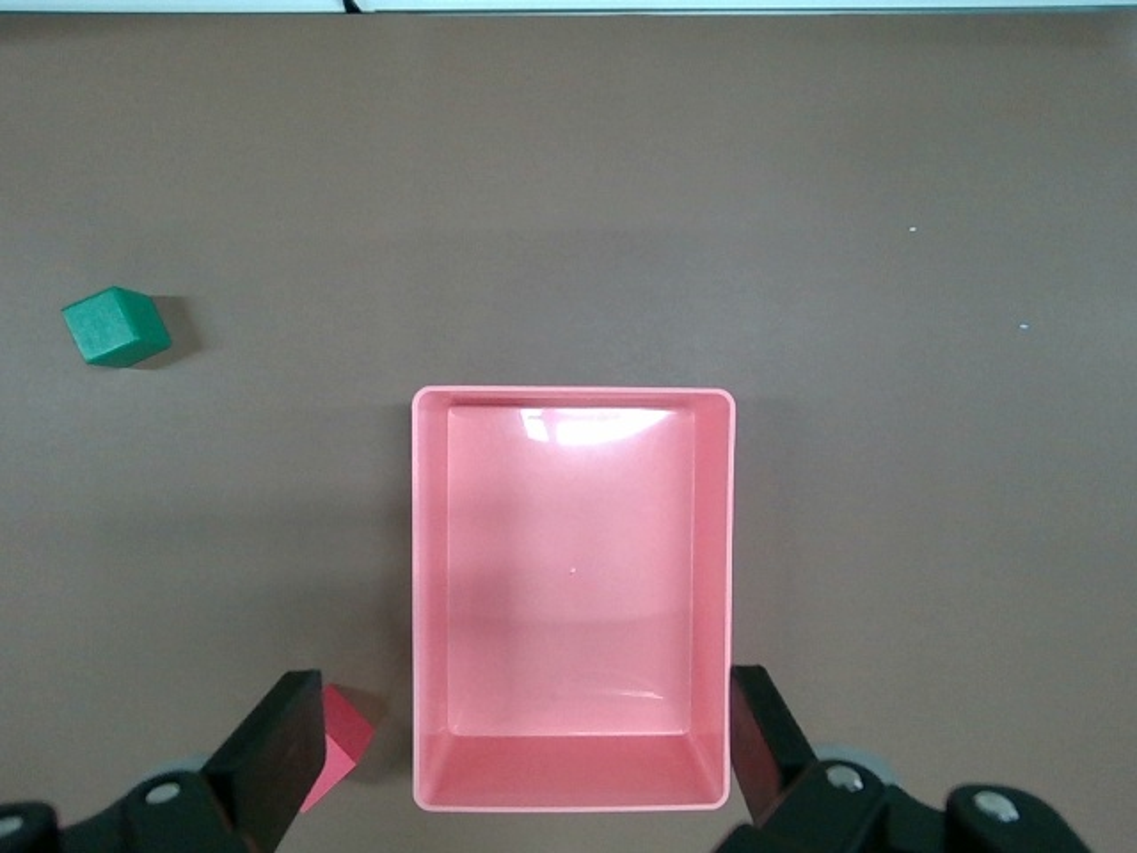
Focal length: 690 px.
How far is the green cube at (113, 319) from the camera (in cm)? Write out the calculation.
True size ≈ 6.2 cm
Endpoints: (100, 291), (133, 362)
Size in the image = √((133 − 100)² + (362 − 291)²) = 78 px
Depth = focal length × true size / size in the image = 690 × 6.2 / 78 = 54.8 cm
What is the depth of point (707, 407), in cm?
55.9
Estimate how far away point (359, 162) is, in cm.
59.7
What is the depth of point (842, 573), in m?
0.614
